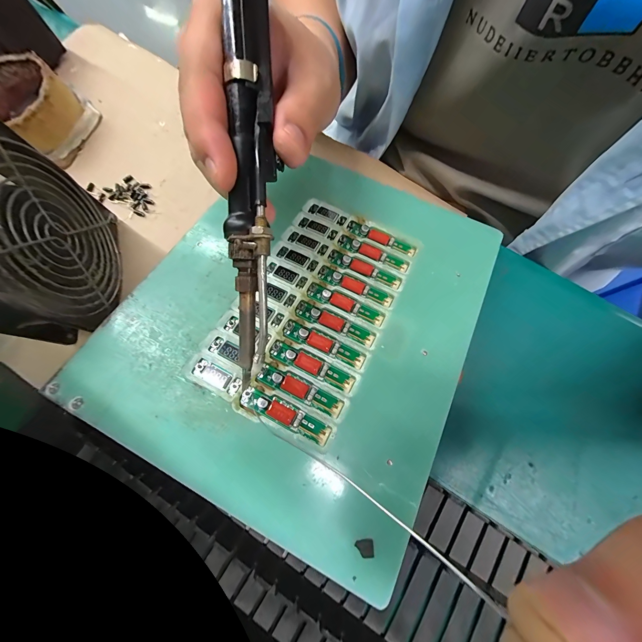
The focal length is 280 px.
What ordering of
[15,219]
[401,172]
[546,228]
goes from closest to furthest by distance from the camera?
[15,219] → [546,228] → [401,172]

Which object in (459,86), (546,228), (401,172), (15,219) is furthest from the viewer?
(401,172)

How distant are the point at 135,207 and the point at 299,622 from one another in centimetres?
35.2

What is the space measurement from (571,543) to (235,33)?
352 millimetres

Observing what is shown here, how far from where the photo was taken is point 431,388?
0.566ft

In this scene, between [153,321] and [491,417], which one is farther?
[491,417]

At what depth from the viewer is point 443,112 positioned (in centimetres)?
21.7

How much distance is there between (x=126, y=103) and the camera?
0.300 m

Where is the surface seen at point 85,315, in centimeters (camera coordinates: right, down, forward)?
(-17.0, -0.4, 20.0)

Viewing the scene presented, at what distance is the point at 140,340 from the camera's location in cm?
17.5

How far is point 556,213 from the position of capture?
0.680 feet

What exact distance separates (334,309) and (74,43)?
44.8cm

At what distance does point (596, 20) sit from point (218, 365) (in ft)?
0.866

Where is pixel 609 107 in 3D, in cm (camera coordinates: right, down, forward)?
(16.0, -11.9, 15.4)

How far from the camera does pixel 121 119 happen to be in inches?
11.63

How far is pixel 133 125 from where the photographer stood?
11.31 inches

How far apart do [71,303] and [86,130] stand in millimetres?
219

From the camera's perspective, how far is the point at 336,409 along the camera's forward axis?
0.560ft

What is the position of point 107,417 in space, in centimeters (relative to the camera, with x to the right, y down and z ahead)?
(-12.1, 5.4, 15.6)

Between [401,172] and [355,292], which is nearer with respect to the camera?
[355,292]

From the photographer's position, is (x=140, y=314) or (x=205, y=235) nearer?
(x=140, y=314)

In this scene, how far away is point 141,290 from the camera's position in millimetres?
189

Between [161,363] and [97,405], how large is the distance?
39mm
